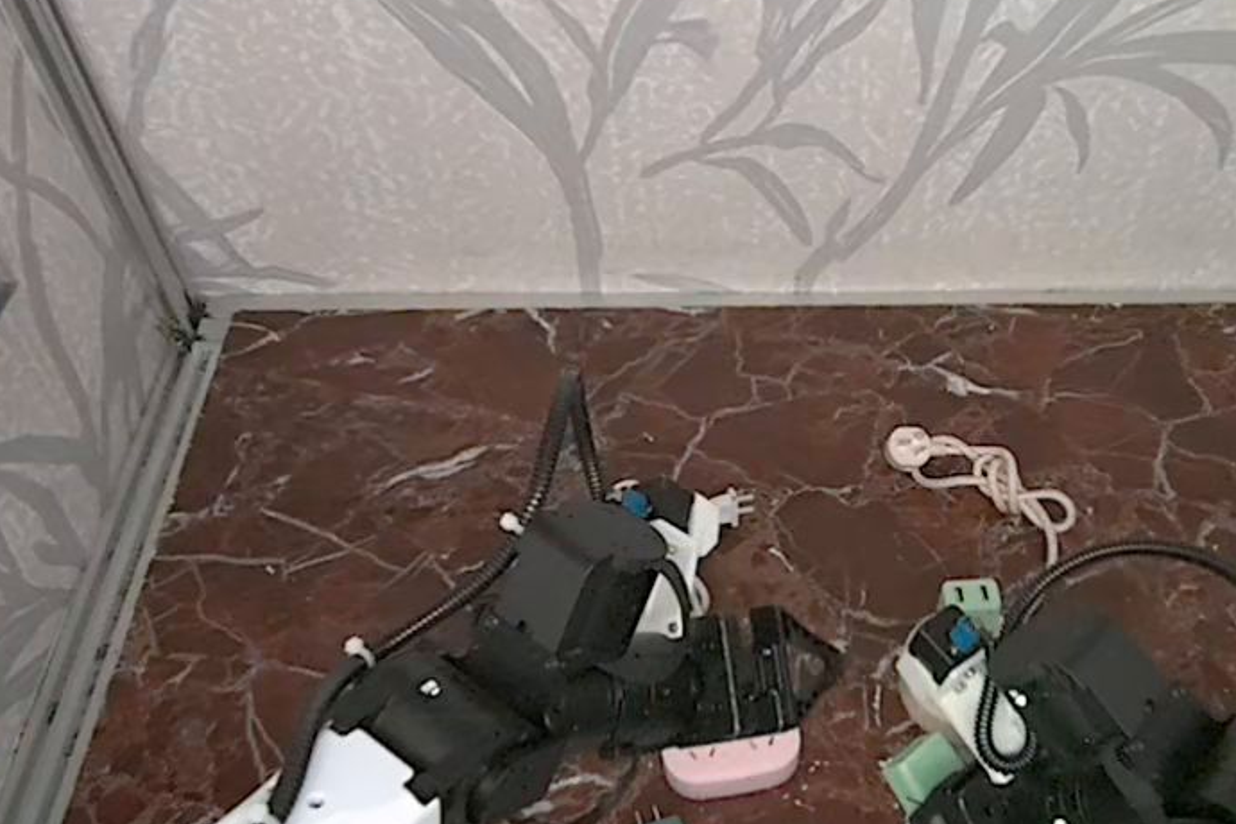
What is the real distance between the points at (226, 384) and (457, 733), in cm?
73.4
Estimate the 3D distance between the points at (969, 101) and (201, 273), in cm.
73.0
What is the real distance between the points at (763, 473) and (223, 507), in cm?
45.1
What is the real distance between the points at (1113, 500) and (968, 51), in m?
0.393
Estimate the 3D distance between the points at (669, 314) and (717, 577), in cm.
29.8
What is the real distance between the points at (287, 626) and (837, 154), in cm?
60.3
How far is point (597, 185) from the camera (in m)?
1.183
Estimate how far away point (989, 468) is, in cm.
107.8
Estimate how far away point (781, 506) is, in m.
1.101
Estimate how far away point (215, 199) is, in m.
1.187
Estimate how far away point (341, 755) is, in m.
0.542
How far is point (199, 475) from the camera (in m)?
1.119
